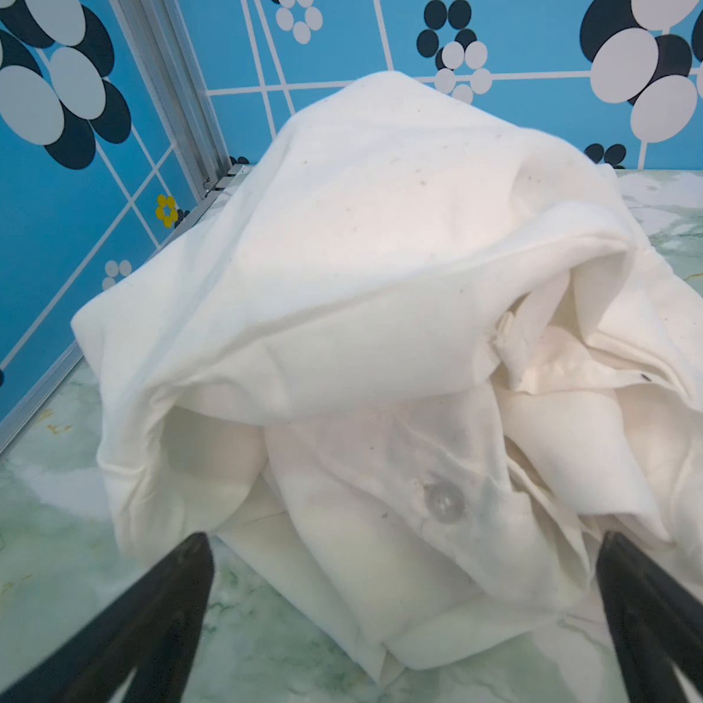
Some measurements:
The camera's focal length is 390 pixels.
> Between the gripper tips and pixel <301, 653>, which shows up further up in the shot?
In the shot, the gripper tips appear further up.
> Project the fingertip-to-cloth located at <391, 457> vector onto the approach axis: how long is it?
About 25 millimetres, forward only.
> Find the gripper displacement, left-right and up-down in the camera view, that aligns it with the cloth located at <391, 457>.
Correction is 1 millimetre left and 5 millimetres up.
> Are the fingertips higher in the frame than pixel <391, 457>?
No.
